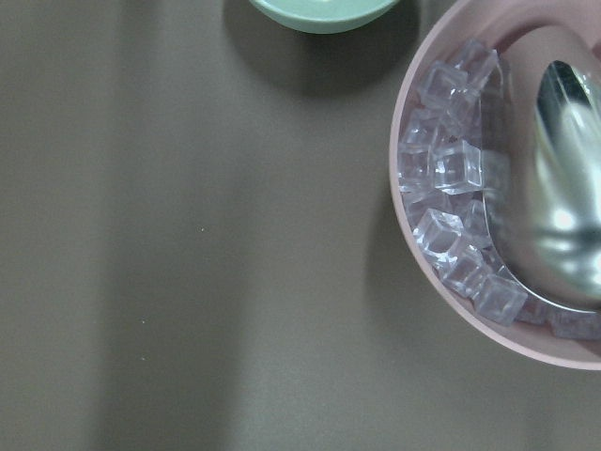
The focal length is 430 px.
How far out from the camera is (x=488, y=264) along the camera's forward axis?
9.03 inches

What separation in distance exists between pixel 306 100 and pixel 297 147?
0.033 meters

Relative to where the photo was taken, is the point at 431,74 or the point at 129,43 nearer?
the point at 431,74

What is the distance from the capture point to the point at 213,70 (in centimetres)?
30.2

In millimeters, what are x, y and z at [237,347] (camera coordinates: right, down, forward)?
(-44, 85, 299)

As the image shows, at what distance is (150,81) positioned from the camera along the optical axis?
0.302m

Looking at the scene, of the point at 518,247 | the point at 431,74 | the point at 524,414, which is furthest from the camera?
the point at 524,414

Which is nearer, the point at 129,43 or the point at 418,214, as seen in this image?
the point at 418,214

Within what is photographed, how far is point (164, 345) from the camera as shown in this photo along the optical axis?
0.299 meters

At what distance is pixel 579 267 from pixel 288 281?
0.171 meters

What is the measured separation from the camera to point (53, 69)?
30.3 centimetres

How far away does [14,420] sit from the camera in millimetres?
299

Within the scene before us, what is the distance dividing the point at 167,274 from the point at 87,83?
145 millimetres

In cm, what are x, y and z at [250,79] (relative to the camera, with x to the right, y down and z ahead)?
(-3.6, -10.1, 30.2)

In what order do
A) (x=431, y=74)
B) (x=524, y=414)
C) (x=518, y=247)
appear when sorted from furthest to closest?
(x=524, y=414), (x=431, y=74), (x=518, y=247)

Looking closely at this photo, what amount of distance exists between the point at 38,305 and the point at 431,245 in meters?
0.265

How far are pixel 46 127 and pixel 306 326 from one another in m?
0.228

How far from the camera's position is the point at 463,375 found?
29.8 centimetres

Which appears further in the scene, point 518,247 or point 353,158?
point 353,158

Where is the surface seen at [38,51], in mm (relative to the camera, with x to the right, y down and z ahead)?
(-184, -121, 303)

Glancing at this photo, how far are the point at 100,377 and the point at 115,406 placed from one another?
0.073 ft

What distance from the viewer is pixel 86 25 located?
303 millimetres

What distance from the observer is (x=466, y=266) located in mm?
230
